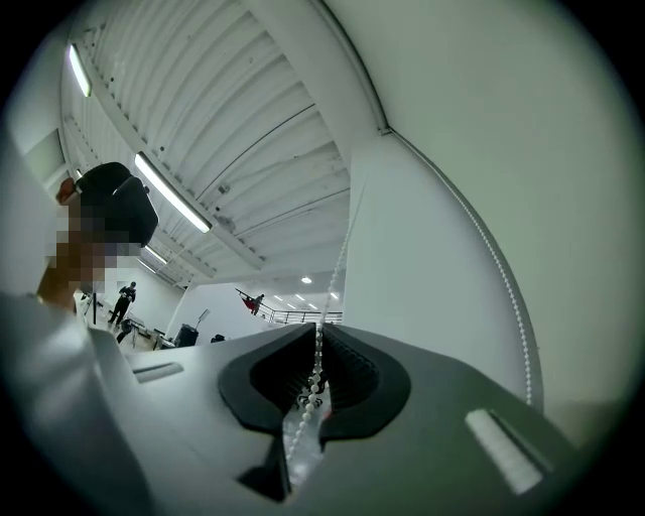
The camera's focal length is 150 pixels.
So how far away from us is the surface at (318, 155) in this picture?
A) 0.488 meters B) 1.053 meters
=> B
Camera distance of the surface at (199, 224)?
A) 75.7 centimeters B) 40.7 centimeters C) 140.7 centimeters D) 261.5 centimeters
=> C
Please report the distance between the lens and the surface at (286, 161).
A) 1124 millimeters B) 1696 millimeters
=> A
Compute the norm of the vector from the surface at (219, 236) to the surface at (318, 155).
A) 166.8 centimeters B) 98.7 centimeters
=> A
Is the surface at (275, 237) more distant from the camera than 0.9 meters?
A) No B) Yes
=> B
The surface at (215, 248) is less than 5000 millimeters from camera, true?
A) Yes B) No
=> A
